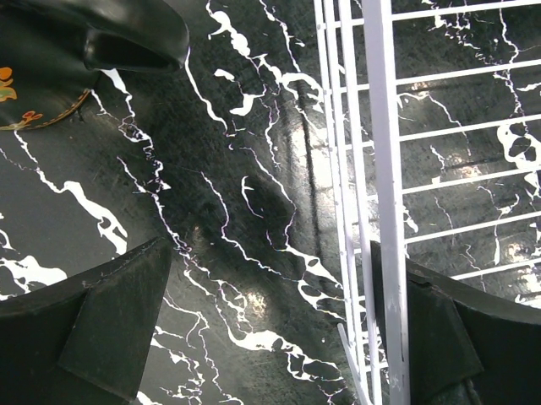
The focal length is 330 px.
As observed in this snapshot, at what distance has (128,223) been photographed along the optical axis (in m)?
0.20

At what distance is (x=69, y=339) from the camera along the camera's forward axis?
0.07 m

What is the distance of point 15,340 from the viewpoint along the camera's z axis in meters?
0.06

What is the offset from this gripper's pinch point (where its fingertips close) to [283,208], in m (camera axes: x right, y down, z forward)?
(0.009, -0.017, 0.057)

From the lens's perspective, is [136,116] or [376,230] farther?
[376,230]

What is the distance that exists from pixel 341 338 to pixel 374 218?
8.4cm

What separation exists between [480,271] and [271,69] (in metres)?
0.20

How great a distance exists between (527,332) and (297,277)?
0.534 ft

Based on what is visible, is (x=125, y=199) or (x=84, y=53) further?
(x=125, y=199)

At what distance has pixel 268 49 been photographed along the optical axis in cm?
19.0

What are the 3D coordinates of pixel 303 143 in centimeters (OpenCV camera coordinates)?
(2.0, -3.8, 20.1)

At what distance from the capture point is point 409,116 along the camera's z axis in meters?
0.21

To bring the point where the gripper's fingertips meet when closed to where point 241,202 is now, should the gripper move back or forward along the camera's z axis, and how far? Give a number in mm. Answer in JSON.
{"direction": "forward", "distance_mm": 54}

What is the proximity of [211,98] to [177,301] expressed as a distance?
127 mm

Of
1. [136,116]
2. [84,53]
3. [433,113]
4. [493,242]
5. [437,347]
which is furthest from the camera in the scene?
[493,242]

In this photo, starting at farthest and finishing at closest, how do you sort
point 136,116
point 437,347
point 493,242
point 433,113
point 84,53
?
1. point 493,242
2. point 433,113
3. point 136,116
4. point 84,53
5. point 437,347

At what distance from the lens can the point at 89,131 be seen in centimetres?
18.6

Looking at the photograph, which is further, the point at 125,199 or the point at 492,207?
the point at 492,207

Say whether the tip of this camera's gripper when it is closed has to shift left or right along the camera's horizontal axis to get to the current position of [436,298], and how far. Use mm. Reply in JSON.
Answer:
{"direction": "right", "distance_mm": 46}

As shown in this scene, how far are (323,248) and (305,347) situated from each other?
2.79 inches

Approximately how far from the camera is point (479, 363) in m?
0.07

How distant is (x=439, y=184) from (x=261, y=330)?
0.500 ft

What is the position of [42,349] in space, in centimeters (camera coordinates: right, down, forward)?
(-4.5, 2.8, 6.4)

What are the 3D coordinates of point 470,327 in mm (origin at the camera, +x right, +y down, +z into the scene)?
(44, 27, 73)

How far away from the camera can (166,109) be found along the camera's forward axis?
0.19 m

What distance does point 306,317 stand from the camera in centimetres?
22.1

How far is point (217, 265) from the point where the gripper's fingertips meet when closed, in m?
0.07
